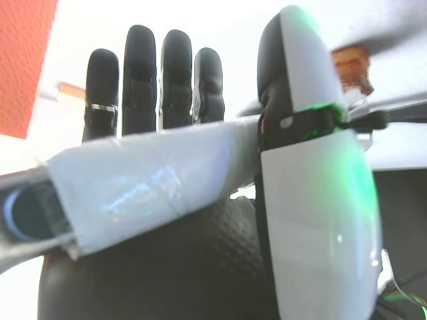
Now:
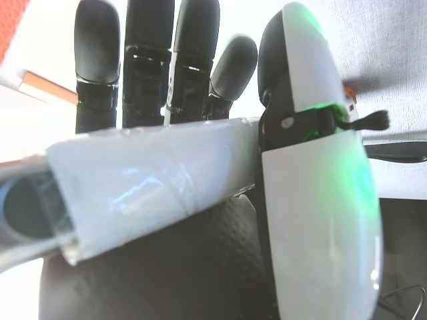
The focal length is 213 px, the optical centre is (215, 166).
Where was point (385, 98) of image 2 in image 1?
[402, 55]
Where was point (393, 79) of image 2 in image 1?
[407, 34]
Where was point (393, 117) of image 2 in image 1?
[414, 77]
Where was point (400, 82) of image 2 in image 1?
[416, 35]
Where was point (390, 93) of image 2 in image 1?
[407, 49]
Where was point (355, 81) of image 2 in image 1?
[365, 41]
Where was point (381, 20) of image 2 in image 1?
out of view
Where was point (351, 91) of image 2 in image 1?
[363, 52]
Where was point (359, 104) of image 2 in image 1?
[373, 65]
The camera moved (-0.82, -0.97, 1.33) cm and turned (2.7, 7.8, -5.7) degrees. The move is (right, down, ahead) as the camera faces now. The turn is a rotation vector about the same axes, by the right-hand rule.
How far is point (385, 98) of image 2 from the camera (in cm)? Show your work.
In image 1: (402, 55)
Lens distortion: too large to triangulate
Depth by eye ≈ 17.6 cm
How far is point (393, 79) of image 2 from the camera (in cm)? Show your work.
In image 1: (407, 34)
Lens distortion: too large to triangulate
Depth by eye ≈ 15.6 cm
